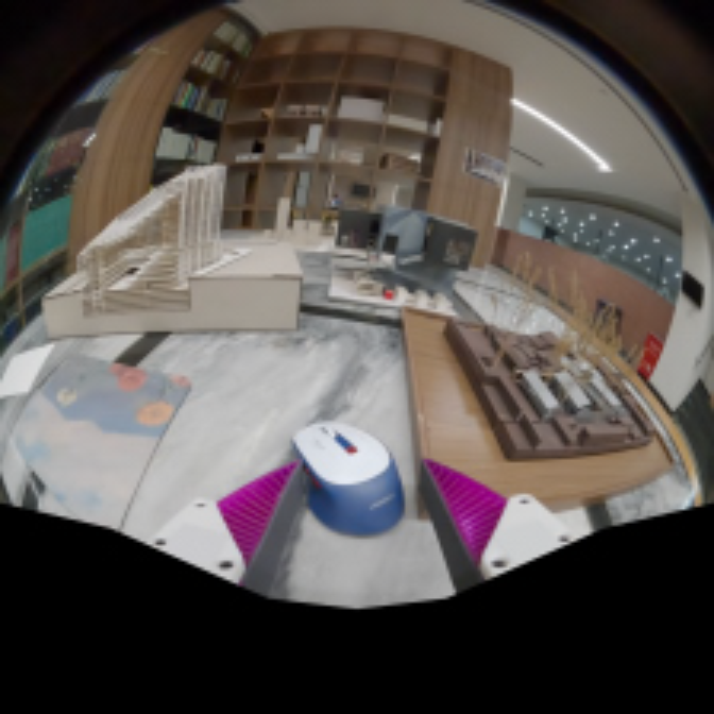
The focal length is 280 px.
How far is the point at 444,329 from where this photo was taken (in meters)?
0.479

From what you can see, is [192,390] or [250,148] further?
[250,148]

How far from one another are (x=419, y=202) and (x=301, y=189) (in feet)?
13.322

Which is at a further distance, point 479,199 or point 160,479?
point 479,199

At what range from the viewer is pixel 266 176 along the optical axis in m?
2.301

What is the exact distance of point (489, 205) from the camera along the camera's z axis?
2.213 metres

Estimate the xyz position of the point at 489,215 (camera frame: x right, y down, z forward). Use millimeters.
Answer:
(1293, -1388, 2259)

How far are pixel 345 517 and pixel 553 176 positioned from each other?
773.3cm

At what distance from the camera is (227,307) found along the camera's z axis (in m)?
0.366

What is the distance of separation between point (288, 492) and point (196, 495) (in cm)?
10.7

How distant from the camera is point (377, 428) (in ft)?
0.888

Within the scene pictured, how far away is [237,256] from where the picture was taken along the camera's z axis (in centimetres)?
43.8

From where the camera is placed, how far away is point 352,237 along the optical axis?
62.0cm

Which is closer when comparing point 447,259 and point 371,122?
point 447,259

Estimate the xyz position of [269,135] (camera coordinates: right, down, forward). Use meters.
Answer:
(-0.867, -2.173, 1.969)

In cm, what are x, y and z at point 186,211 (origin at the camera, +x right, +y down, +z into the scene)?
(-23.6, -19.9, 29.1)

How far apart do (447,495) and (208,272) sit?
1.287ft

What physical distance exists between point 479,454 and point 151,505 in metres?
0.297

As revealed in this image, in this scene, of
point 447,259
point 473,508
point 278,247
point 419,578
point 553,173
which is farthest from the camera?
point 553,173

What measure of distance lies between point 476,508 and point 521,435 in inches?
7.60

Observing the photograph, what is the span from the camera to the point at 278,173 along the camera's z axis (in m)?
2.593

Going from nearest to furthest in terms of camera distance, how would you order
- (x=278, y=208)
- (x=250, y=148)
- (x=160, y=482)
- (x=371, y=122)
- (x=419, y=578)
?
(x=419, y=578) → (x=160, y=482) → (x=278, y=208) → (x=371, y=122) → (x=250, y=148)

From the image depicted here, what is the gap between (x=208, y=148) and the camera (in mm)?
1811
